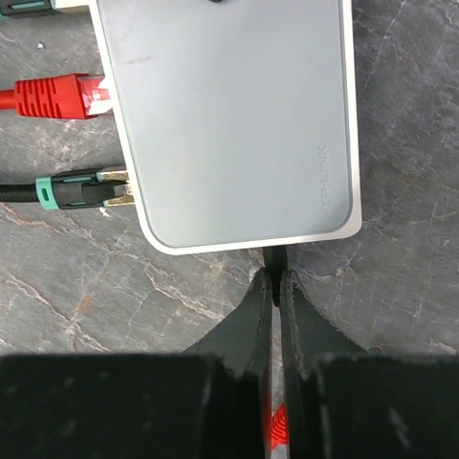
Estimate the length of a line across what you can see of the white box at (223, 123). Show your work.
Actual size ~ 6.8 cm
Opposite edges: (118, 128), (356, 117)
Size in pixels = sqrt((356 - 118)**2 + (128 - 117)**2) = 238 px
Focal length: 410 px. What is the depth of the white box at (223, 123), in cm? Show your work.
Distance from the camera = focal length * actual size / size in pixels = 410 * 6.8 / 238 = 11.7 cm
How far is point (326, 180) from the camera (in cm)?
12.3
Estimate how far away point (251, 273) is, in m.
0.159
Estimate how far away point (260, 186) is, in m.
0.123
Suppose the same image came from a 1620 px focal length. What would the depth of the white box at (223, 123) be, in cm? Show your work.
Distance from the camera = focal length * actual size / size in pixels = 1620 * 6.8 / 238 = 46.3 cm
